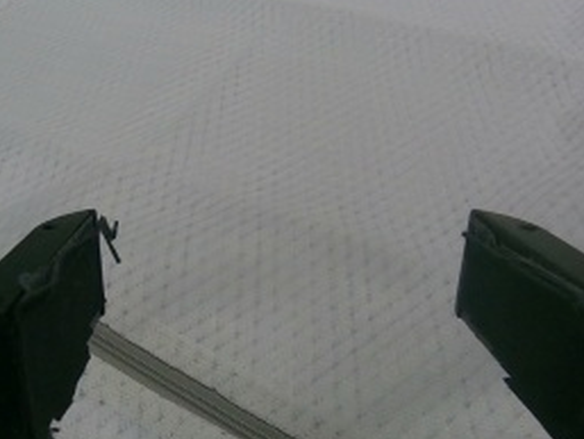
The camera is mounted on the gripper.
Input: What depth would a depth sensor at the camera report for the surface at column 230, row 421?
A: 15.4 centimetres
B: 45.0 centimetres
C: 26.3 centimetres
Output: A
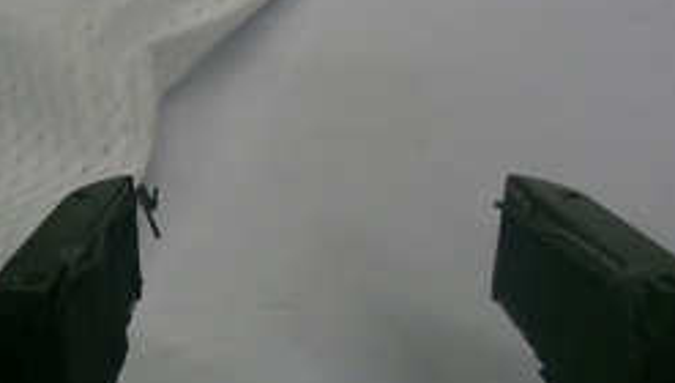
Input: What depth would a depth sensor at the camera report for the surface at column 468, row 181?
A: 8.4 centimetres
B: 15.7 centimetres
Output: B
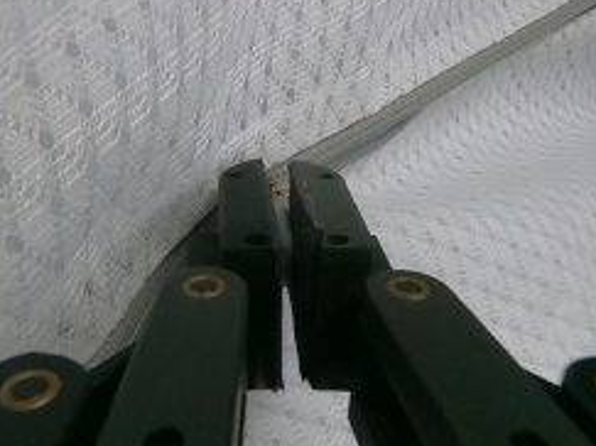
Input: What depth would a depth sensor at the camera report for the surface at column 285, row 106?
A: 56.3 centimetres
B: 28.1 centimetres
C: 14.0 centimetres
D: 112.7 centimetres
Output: C
